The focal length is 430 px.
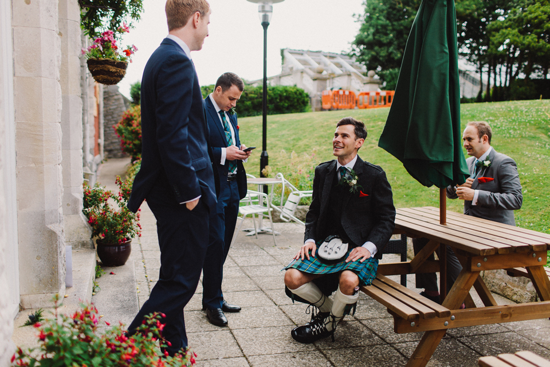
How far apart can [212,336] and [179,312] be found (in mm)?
976

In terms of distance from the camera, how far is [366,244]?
127 inches

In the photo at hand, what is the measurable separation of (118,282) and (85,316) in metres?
2.93

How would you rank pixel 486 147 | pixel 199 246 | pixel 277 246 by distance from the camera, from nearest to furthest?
1. pixel 199 246
2. pixel 486 147
3. pixel 277 246

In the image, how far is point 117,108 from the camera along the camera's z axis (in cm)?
2030

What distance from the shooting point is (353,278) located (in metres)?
3.05

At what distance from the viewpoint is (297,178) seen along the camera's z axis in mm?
9727

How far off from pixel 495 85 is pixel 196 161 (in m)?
21.9

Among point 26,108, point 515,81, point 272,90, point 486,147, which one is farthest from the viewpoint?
point 272,90

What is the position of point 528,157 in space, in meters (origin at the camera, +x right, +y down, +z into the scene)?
(5.54, -0.57, 9.49)

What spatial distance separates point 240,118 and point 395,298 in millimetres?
21147

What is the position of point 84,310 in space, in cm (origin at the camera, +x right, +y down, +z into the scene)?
(-70, 47, 160)

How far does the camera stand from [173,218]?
241 centimetres

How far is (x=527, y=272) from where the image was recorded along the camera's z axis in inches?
138

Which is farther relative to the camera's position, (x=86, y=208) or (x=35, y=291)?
(x=86, y=208)

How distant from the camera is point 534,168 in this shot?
8875 millimetres

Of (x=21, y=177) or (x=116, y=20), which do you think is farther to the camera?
(x=116, y=20)

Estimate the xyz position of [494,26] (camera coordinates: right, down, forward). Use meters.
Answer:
(10.16, -7.27, 20.09)

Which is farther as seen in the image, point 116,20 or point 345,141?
point 116,20

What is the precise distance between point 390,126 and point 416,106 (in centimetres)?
40

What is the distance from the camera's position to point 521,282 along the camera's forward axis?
4.07 meters

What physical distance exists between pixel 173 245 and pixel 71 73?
11.4ft

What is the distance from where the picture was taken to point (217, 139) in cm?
374
